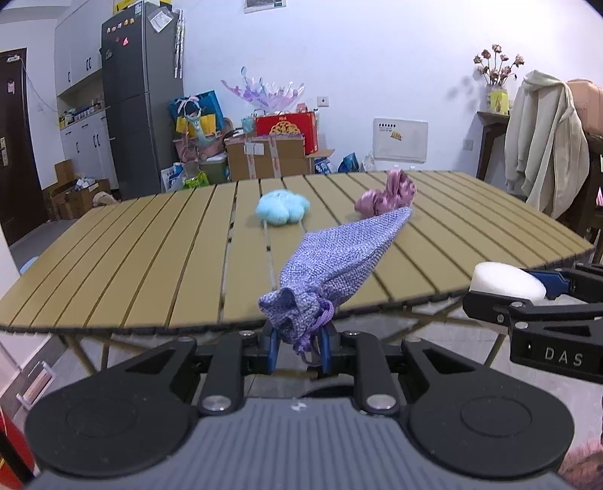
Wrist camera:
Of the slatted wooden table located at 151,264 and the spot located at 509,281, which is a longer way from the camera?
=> The slatted wooden table
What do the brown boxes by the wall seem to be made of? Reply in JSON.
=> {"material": "cardboard"}
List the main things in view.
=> Slatted table, crumpled cloths, gripper, fridge, boxes, jacket, flowers in a vase
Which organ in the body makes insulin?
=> The pancreas
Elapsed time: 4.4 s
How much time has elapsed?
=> 4.4 seconds have elapsed.
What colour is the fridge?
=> Dark grey
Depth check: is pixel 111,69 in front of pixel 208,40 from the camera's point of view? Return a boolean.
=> True
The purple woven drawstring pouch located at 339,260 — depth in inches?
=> Around 5.8 inches
